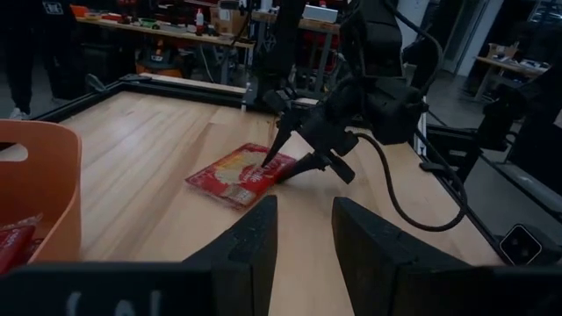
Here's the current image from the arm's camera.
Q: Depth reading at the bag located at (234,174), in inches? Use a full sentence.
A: The bag located at (234,174) sits 17.2 inches from the camera.
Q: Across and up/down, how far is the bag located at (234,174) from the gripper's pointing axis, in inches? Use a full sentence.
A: In the gripper's frame, pointing the fingers straight at the bag located at (234,174) calls for a shift of 3.3 inches to the left and 4.4 inches down.
